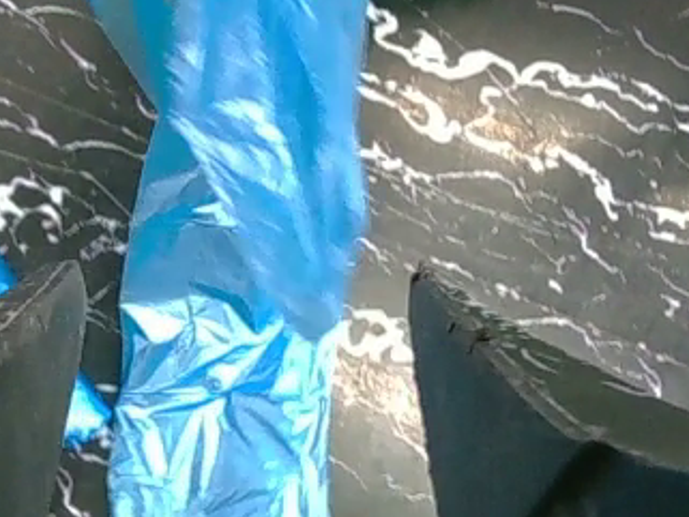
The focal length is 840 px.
Q: After spinning the image half a turn, is the blue wad @ (241, 297) on the right-hand side?
A: Yes.
Q: Between the blue wad @ (241, 297) and the image centre, which has the smaller pixel x-coordinate, the centre or the object?
A: The object.
